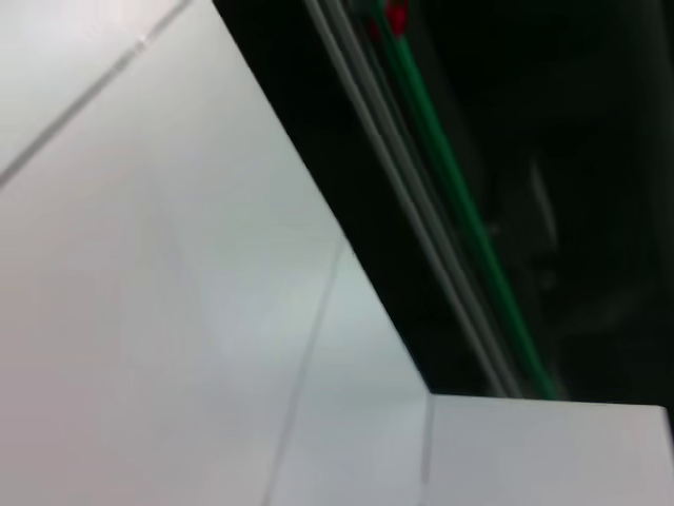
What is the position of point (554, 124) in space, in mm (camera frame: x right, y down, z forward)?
(994, -581, 2863)

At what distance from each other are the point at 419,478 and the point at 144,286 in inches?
25.66

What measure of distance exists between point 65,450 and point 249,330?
27.2 centimetres

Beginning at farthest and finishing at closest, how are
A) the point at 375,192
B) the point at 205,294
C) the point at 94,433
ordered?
1. the point at 375,192
2. the point at 205,294
3. the point at 94,433

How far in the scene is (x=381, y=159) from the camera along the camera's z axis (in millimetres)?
2591

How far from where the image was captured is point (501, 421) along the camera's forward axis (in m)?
1.123

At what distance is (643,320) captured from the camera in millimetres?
3269

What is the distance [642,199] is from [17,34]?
114.65 inches

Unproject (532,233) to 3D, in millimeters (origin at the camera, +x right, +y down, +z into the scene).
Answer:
(1021, -113, 3253)

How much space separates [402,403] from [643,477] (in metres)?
0.384

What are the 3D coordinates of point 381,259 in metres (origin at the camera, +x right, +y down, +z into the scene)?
(0.241, 0.018, 2.980)

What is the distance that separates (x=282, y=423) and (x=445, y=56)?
242.4 cm

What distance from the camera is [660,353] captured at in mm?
3325

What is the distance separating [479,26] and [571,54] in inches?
15.28

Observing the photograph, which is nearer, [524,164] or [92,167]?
[92,167]

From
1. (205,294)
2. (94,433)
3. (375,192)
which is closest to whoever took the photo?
(94,433)

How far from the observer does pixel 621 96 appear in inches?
105.95

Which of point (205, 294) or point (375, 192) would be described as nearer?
point (205, 294)

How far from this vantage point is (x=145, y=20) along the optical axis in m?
0.691

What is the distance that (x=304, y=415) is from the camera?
75.5cm

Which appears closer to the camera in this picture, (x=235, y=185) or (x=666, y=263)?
(x=235, y=185)

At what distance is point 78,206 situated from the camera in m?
0.537

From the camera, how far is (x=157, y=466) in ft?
1.714
